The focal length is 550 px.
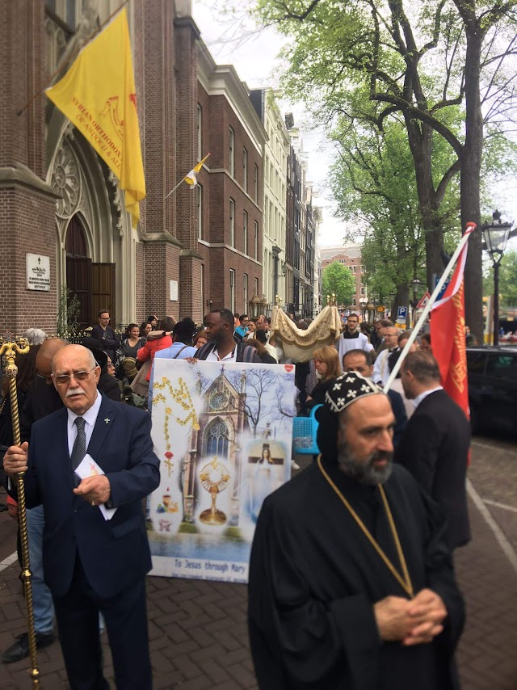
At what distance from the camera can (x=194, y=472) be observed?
173 inches

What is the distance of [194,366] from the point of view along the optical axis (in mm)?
4449

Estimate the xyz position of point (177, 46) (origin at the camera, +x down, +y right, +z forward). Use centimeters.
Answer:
(-1129, -307, 2086)

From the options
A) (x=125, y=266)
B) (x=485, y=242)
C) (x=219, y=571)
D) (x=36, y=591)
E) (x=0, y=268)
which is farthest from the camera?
(x=125, y=266)

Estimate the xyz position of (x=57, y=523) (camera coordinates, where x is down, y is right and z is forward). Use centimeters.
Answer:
(83, -93, 256)

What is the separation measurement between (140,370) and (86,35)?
1087 cm

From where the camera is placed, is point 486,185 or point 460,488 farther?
point 486,185

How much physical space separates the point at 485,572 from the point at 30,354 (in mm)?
4068

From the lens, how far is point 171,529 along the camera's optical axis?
14.4ft

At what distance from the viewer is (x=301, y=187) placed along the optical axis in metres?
64.6

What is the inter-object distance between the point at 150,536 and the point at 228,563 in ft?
2.14

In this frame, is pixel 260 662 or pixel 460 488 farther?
pixel 460 488

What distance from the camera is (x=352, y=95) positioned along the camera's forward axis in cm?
1866

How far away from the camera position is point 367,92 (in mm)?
18781

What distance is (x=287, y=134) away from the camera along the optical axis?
1956 inches

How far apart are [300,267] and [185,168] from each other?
44.6m

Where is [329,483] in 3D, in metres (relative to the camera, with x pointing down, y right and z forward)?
(0.48, 0.25, 1.90)

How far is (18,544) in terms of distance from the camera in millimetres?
3684

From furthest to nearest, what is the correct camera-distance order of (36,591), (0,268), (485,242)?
(485,242) > (0,268) > (36,591)

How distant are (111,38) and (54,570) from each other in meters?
10.6

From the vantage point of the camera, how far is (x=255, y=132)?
34.7m

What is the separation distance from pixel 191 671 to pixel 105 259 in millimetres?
14610
